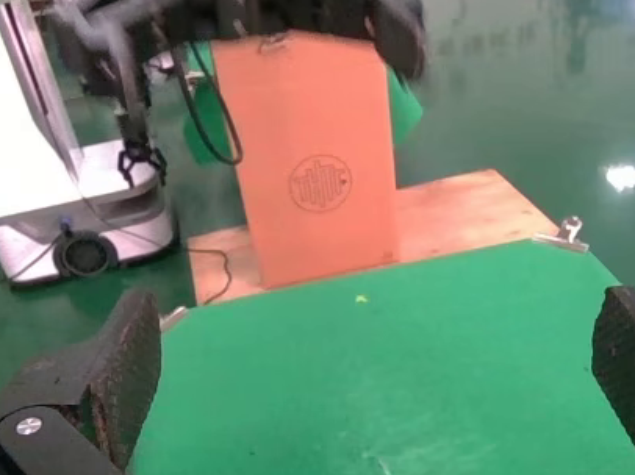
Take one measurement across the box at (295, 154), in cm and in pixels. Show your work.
Real size ≈ 37.1 cm
Edge pixels: (238, 166), (391, 135)
Apparent size = √((391 − 238)² + (166 − 135)²) = 156 px
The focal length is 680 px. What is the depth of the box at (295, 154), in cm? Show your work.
Depth = focal length × real size ÷ apparent size = 680 × 37.1 ÷ 156 = 161.7 cm
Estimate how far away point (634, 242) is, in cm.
185.3
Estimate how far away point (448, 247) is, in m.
1.84
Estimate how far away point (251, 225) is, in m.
1.71
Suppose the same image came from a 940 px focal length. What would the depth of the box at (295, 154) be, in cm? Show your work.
Depth = focal length × real size ÷ apparent size = 940 × 37.1 ÷ 156 = 223.6 cm
